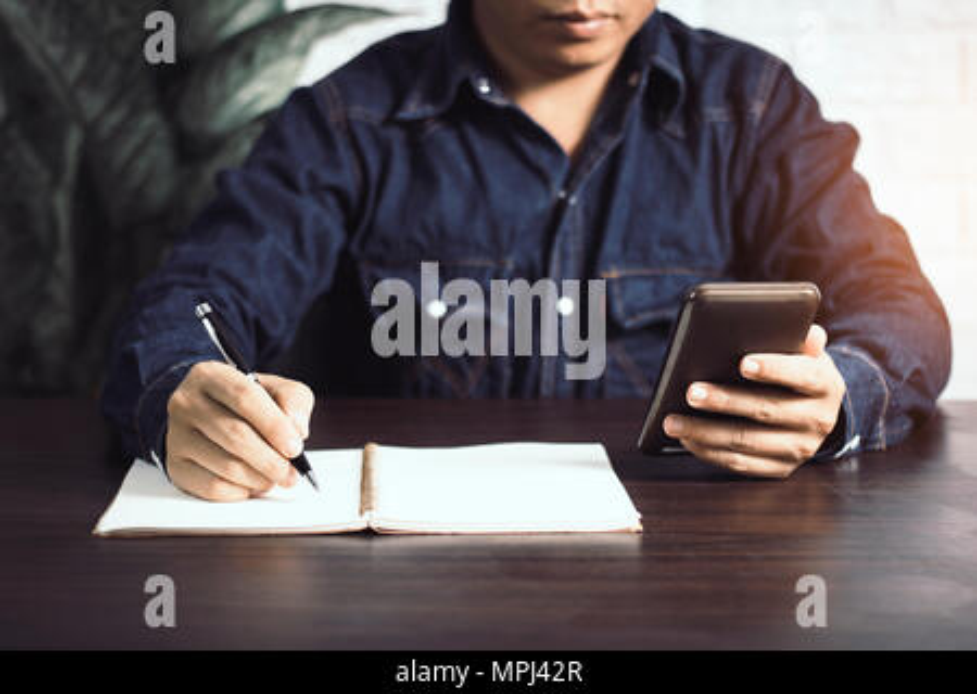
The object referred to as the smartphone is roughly 132 mm long.
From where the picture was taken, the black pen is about 1036 mm away.
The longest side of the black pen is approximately 131 mm.
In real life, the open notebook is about 299 mm long.
